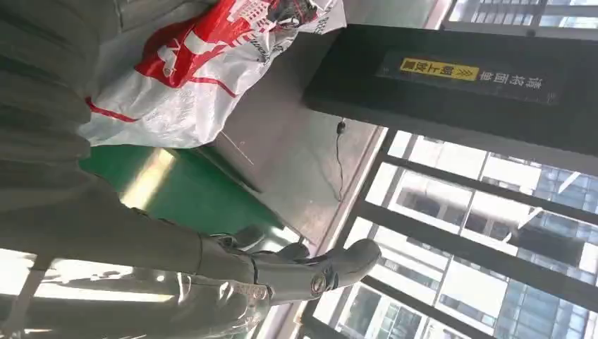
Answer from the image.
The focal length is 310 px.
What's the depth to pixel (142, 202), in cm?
33.5 cm
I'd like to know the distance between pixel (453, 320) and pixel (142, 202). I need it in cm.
282.3 cm
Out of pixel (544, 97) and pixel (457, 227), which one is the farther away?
pixel (457, 227)
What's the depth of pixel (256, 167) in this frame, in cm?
41.2 cm
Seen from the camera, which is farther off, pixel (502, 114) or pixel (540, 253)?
pixel (540, 253)
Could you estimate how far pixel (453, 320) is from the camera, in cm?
246.6 cm
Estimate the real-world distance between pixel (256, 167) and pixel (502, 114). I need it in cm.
29.8 cm
